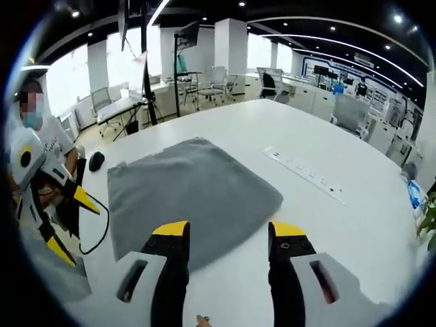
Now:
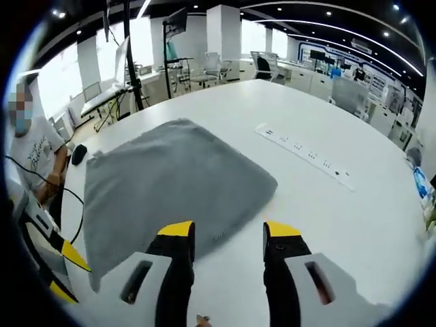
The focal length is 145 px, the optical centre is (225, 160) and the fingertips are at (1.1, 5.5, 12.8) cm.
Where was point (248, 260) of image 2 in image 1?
[252, 267]
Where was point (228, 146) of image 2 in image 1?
[243, 167]
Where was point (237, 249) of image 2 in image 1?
[242, 257]
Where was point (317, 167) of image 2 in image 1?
[316, 186]
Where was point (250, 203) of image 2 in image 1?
[258, 216]
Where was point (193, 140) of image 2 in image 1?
[212, 160]
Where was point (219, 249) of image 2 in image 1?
[225, 257]
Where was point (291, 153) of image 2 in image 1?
[294, 173]
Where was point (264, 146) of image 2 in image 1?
[272, 166]
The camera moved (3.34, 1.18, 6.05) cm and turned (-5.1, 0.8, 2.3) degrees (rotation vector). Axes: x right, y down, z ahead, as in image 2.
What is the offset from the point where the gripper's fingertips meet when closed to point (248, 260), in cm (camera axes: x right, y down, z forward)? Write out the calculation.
Match in image 1: (252, 267)
Lens distortion: too large to triangulate
Depth by eye ≈ 14.9 cm
Right of the camera ≈ 2.8 cm
Down from the camera ≈ 12.7 cm
Offset = (right, down, depth) - fingertips = (2.8, 12.7, 14.9) - (1.1, 5.5, 12.8) = (1.7, 7.2, 2.1) cm
Between the fingers? no
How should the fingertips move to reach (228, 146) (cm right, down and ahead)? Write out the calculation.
Match in image 1: (243, 167)
Lens distortion: small
With the camera's turn undone = (243, 167) rotated by (5.1, -0.8, -2.3) degrees = (241, 153)
Shift in x = 241 - 228 = 13 px
Pixels from centre = 241 - 225 = 16 px
Depth = (focal length * move right - pixels from centre * move ahead) / shift = (145 * 3.34 - 16 * 6.05) / 13 = (484.3 - 96.8) / 13 = 387.5 / 13 = 29.8 cm
Right of the camera = (x - centre x) * depth / focal length = (228 - 225) * 29.8 / 145 = 0.6 cm
Down from the camera = (y - centre y) * depth / focal length = (146 - 160) * 29.8 / 145 = -2.9 cm
Offset = (right, down, depth) - fingertips = (0.6, -2.9, 29.8) - (1.1, 5.5, 12.8) = (-0.5, -8.4, 17.0) cm
Between the fingers? no
